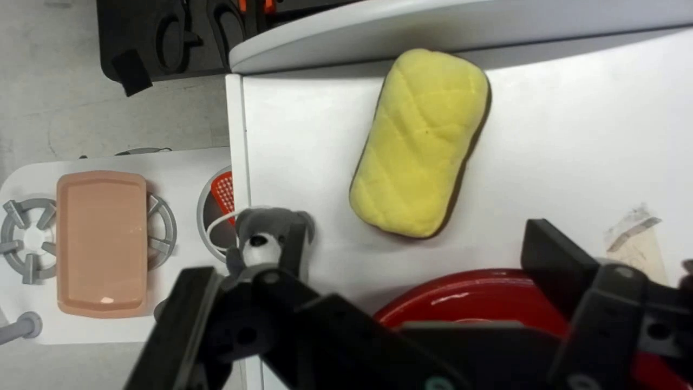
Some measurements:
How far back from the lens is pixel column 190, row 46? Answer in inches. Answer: Roughly 14.3 inches.
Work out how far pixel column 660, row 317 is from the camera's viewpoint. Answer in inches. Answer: Roughly 4.4 inches.
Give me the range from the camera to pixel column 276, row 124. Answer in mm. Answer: Roughly 226 millimetres.
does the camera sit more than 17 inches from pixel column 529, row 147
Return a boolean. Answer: False
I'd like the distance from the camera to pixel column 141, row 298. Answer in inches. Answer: Roughly 23.7 inches.
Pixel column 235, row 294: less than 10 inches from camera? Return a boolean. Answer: True
